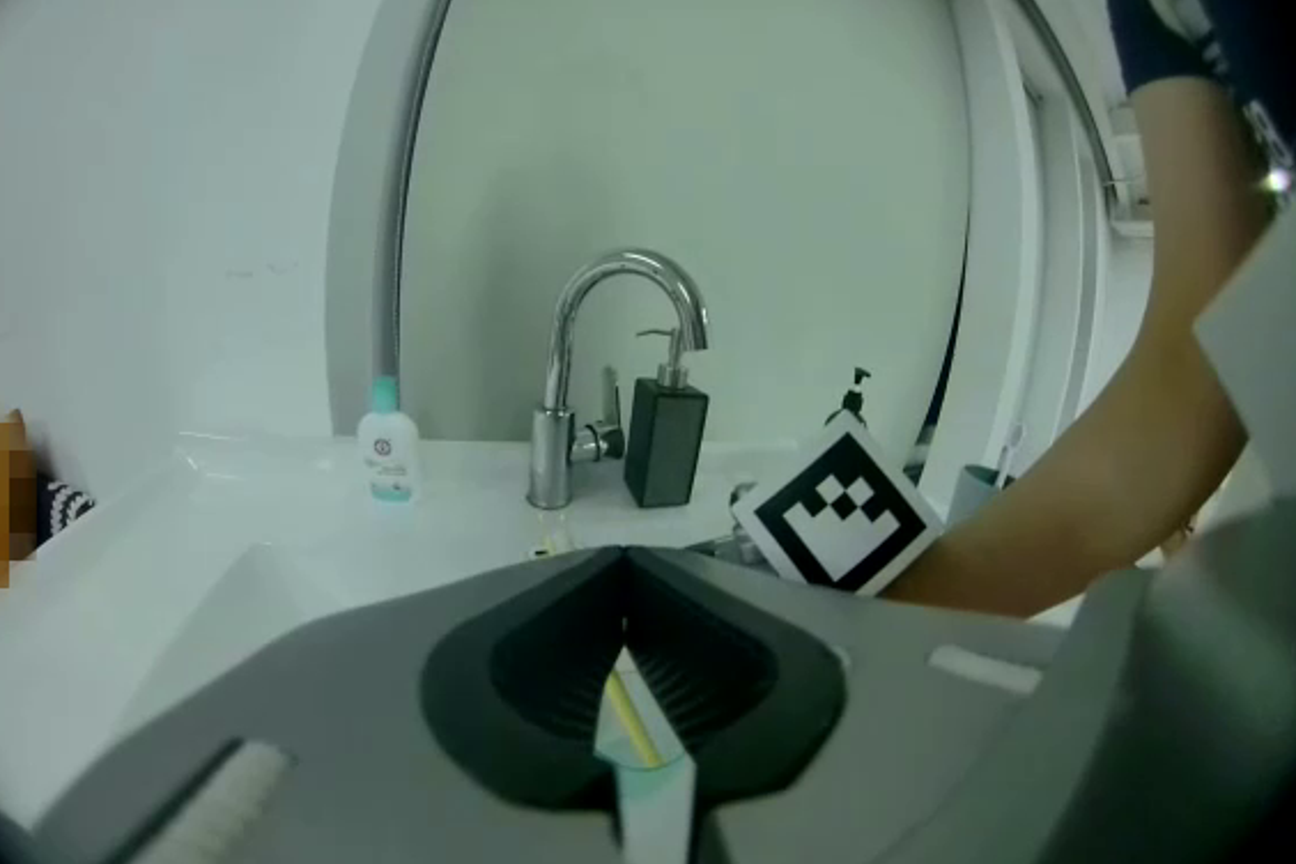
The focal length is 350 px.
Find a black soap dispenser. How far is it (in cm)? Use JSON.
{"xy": [667, 421], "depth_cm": 34.0}
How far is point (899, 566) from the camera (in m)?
0.105
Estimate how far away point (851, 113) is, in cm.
60.4
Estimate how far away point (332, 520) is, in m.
0.262
